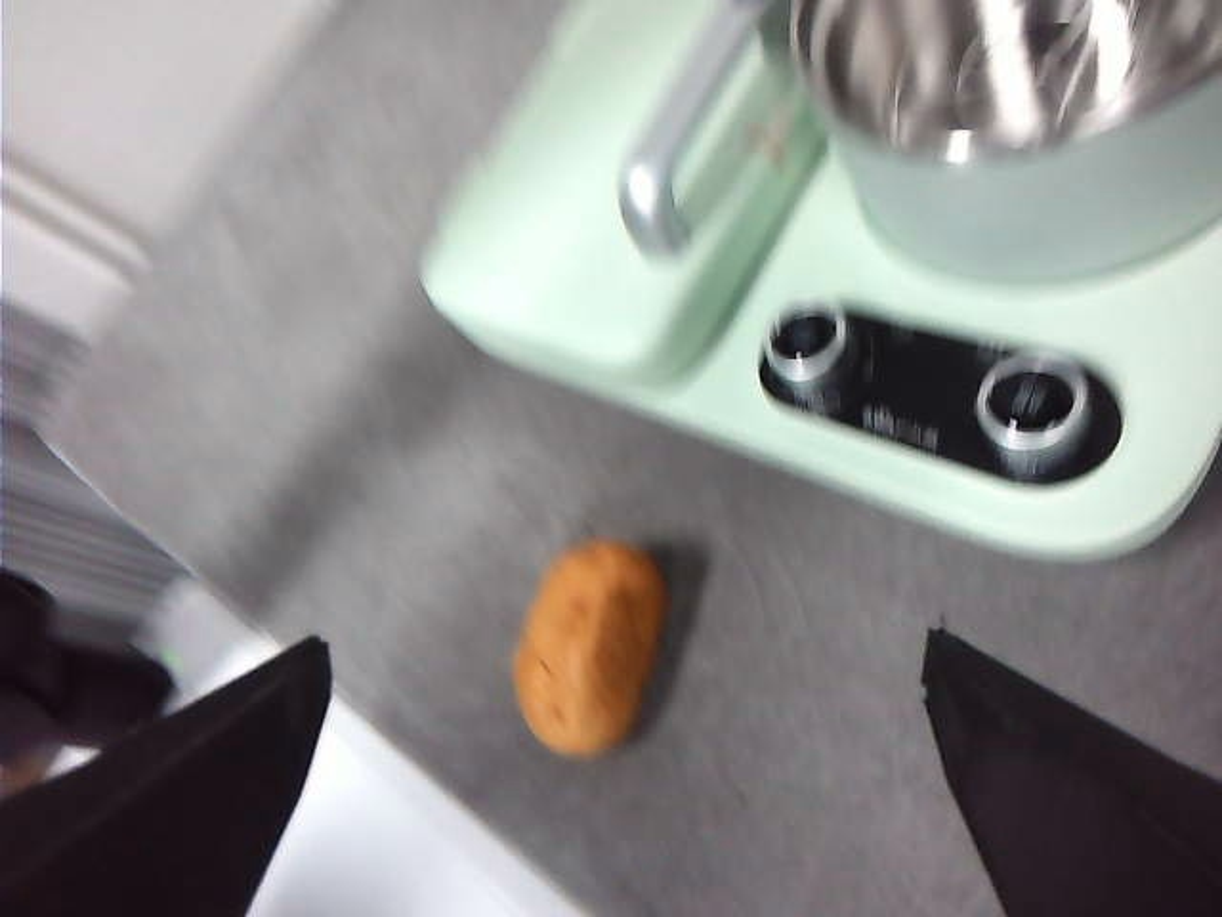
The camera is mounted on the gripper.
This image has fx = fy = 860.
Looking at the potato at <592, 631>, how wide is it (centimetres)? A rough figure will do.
The potato at <592, 631>: about 6 cm.

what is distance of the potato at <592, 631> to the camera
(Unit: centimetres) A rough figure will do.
35 cm or so.

